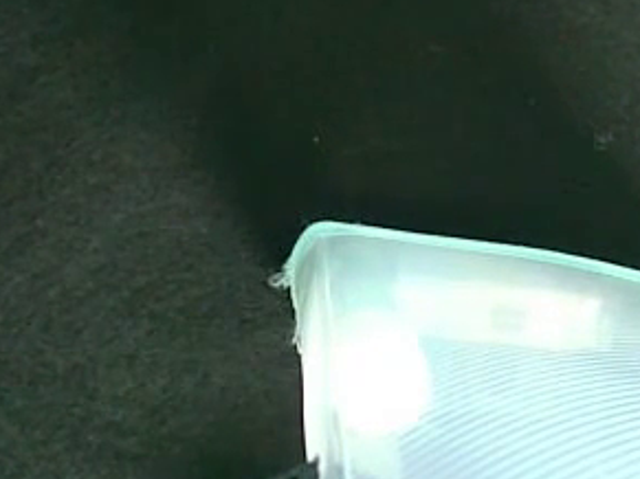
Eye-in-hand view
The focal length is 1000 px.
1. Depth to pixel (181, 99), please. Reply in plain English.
Along the camera's viewing axis, pixel (181, 99) is 22.6 centimeters out.
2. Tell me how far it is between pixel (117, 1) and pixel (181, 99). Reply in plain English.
From pixel (117, 1) to pixel (181, 99) it is 2.4 centimeters.
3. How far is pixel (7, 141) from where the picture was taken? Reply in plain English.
The z-distance from the camera to pixel (7, 141) is 22.4 centimeters.
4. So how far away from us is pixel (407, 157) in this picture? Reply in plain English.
The depth at pixel (407, 157) is 23.0 centimeters.
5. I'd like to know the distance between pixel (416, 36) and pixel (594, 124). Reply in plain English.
The estimated distance from pixel (594, 124) to pixel (416, 36) is 4.6 centimeters.
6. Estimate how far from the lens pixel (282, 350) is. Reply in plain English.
From the viewpoint of this photo, pixel (282, 350) is 23.3 centimeters away.
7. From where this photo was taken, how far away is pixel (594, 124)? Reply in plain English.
The distance from the camera to pixel (594, 124) comes out to 23.3 centimeters.
